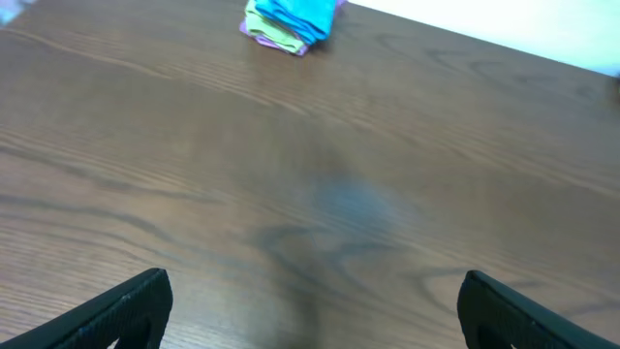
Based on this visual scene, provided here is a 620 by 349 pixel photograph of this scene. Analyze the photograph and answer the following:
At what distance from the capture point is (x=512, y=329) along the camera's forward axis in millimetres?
71

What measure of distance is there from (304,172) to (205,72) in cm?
24.4

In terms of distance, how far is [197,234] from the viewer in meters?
0.388

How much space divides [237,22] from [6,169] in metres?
0.425

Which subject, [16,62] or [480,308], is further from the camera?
[16,62]

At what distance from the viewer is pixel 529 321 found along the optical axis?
66mm

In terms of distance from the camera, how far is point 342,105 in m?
0.530

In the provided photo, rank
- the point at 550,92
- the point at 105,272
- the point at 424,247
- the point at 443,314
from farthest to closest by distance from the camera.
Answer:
the point at 550,92
the point at 424,247
the point at 443,314
the point at 105,272

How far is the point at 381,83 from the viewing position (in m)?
0.572

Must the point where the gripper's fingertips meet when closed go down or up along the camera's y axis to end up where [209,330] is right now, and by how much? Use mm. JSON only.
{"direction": "down", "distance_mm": 134}

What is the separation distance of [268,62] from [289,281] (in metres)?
0.375

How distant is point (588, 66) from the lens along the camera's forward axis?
28.10 inches

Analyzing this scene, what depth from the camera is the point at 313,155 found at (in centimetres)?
47.1

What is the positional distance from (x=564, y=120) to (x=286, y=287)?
2.004 feet

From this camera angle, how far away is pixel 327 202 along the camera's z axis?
43.6 centimetres

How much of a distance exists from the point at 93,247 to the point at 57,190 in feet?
0.310

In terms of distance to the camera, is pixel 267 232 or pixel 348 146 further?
pixel 348 146

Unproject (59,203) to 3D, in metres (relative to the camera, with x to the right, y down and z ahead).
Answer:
(-0.310, 0.035, 0.381)

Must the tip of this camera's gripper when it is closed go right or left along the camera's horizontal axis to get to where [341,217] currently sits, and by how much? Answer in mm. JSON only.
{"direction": "right", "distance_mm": 40}

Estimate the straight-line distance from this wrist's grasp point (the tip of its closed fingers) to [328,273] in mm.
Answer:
306

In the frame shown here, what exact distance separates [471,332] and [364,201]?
1.176ft

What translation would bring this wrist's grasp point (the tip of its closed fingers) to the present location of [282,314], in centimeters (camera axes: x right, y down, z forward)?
(-3.3, 12.5, 26.2)

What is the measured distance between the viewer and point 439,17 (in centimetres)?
68.7

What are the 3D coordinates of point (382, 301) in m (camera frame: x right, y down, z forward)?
(0.084, 0.154, 0.381)

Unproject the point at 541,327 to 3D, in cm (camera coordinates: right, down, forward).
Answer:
(4.6, 3.1, 6.3)

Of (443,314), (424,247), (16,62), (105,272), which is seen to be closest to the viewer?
(105,272)

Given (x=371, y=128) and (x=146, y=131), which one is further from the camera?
(x=371, y=128)
